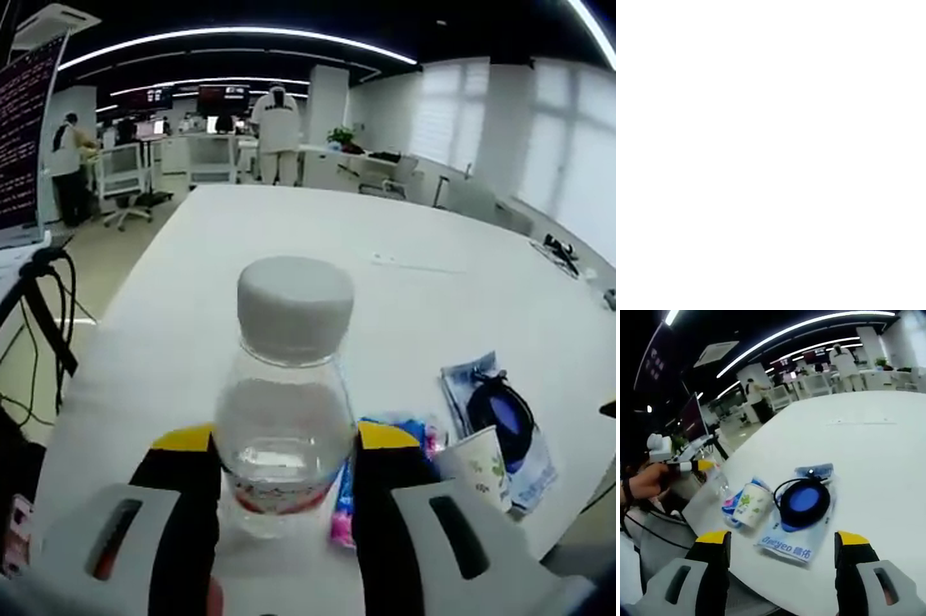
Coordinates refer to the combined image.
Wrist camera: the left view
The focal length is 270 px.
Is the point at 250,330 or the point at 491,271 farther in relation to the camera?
the point at 491,271

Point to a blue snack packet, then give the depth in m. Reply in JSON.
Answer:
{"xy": [346, 505], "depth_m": 0.178}

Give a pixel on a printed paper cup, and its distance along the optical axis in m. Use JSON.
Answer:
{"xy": [479, 461], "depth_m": 0.160}

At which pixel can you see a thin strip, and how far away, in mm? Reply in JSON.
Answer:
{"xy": [419, 267], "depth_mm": 547}

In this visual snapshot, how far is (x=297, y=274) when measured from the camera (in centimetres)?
7.0

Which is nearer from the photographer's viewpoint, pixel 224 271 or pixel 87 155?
pixel 224 271

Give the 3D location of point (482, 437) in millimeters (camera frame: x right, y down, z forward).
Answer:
(146, 106, 171)

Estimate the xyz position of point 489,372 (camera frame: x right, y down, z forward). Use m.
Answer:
(0.246, 0.086, 0.298)

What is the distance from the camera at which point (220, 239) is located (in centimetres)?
52.8

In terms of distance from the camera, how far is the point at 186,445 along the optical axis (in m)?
0.081

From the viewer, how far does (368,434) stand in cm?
9.1

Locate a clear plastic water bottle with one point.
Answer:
(283, 423)

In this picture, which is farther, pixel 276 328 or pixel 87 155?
pixel 87 155

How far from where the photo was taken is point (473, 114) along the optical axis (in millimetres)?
2312

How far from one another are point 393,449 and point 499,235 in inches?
53.10

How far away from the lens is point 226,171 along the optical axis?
2229 mm

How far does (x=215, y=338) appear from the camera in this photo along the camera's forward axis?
0.312m

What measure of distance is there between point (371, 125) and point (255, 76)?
270.5cm

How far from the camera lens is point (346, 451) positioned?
0.087 metres

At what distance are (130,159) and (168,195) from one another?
111.9cm

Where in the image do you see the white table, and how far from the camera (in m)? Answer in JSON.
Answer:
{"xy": [287, 231], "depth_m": 0.597}

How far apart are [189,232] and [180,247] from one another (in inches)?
3.16
